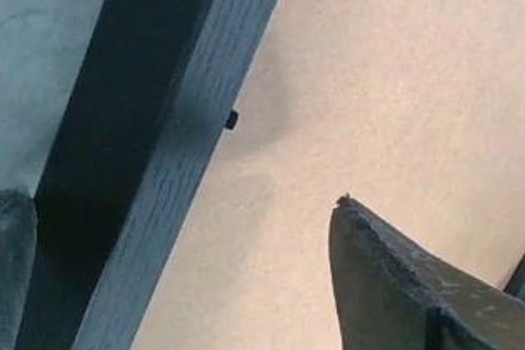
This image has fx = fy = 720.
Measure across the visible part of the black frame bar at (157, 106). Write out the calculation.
Physical span ~ 3.1 cm
Endpoints: (79, 73), (219, 132)
Span in the image = sqrt((219 - 79)**2 + (132 - 73)**2) = 152 px
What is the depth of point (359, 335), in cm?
12.0
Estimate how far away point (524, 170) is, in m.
0.397
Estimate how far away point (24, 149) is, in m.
0.146
